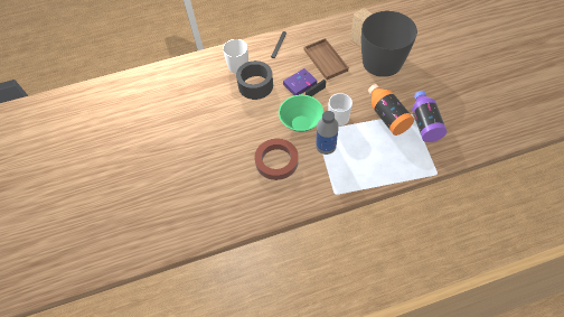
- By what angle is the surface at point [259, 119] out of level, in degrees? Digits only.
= 0
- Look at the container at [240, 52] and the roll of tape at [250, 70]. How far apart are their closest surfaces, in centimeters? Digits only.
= 1.1
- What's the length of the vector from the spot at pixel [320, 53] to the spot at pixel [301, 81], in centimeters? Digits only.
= 13.8
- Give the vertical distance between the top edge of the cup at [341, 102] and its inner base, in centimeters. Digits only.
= 5.7
